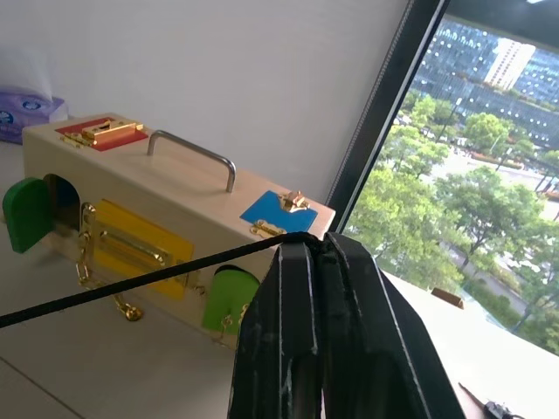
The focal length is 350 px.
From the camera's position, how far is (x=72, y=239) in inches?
14.04

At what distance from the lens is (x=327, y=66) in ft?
1.965

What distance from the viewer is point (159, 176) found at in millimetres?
313

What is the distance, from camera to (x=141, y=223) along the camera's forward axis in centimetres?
30.4

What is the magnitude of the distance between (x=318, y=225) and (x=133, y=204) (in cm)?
16.9

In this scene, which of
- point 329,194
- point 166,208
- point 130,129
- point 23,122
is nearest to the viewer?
point 166,208

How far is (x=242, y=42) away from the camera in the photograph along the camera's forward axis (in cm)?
62.0

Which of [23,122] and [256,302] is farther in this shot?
[23,122]

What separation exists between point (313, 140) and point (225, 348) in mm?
430

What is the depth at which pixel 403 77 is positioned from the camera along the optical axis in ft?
1.889

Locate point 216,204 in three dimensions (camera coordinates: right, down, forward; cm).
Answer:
(-5.3, -0.5, 30.1)

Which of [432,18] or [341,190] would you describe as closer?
[432,18]

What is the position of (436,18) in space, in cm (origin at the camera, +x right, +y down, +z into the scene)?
(25.1, -30.3, 53.7)

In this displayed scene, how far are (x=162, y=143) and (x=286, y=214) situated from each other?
6.25 inches

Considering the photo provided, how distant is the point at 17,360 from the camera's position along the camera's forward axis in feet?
0.911

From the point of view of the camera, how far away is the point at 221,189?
1.066 feet

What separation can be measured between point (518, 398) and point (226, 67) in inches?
26.62
